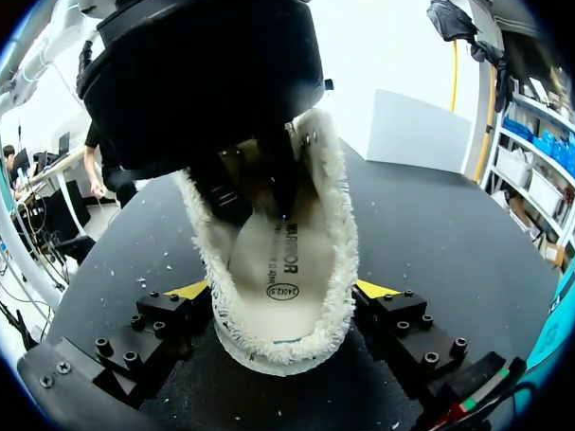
[request] how far away is the fleece collar at pixel (341,233) from the camera in this shot
1) 0.058 m
2) 0.037 m
3) 0.092 m
[reply] 3
[request] Q: distance between the surface at (375,199) and the fleece collar at pixel (341,233)?
1) 0.162 m
2) 0.099 m
3) 0.061 m
4) 0.265 m
[reply] 1
[request] depth of the surface at (382,248)
1) 0.240 m
2) 0.159 m
3) 0.106 m
4) 0.070 m
[reply] 2
[request] how far is it the surface at (405,268) to the surface at (302,375)
1) 0.224 m
2) 0.114 m
3) 0.058 m
[reply] 2
[request] Quick one: depth of the surface at (302,375)?
1) 0.149 m
2) 0.081 m
[reply] 2
[request] From the camera's viewpoint, is the surface at (155,237) closer in than the surface at (357,106)?
1) Yes
2) No
[reply] 1
[request] What depth does the camera see the surface at (375,199) at?
1) 0.563 m
2) 0.146 m
3) 0.229 m
4) 0.359 m
[reply] 3
[request] Where along the depth axis is the surface at (265,365), counting from the camera?
1) 0.102 m
2) 0.070 m
[reply] 2
